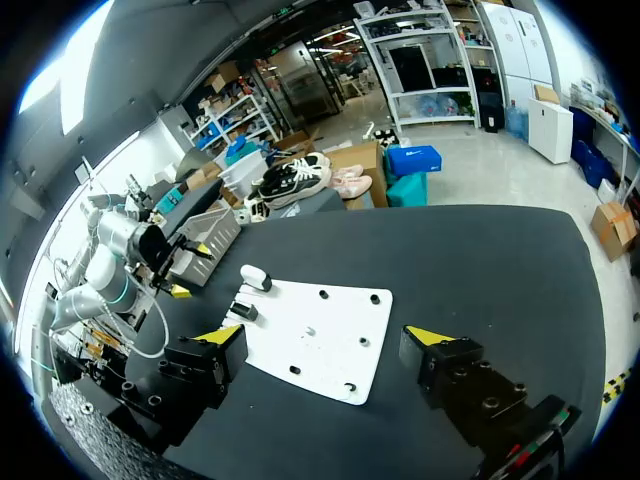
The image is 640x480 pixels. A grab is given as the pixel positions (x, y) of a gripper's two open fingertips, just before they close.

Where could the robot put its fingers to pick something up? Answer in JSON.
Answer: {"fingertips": [[255, 295], [263, 269]]}

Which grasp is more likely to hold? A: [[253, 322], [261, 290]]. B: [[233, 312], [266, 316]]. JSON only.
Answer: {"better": "B", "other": "blocked"}

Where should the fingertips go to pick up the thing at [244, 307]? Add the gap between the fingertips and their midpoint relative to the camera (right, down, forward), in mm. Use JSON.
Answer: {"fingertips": [[241, 330], [253, 298]], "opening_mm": 64, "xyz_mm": [-137, 112, 348]}

